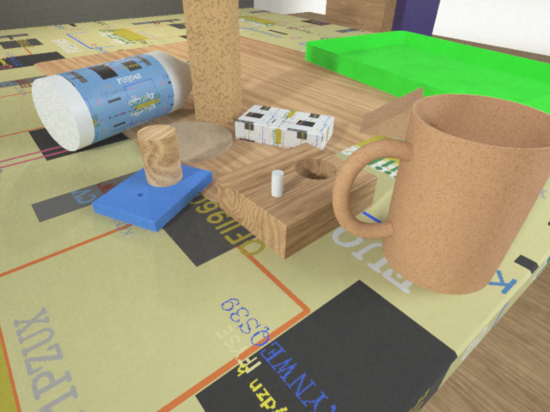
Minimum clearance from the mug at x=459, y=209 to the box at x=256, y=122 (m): 0.117
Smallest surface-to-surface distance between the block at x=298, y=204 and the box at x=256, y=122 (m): 0.032
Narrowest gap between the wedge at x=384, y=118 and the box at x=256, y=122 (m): 0.031
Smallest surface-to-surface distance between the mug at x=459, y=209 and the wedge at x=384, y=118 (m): 0.144
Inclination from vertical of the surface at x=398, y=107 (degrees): 55
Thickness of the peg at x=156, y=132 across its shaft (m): 0.028
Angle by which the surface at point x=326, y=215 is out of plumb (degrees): 0
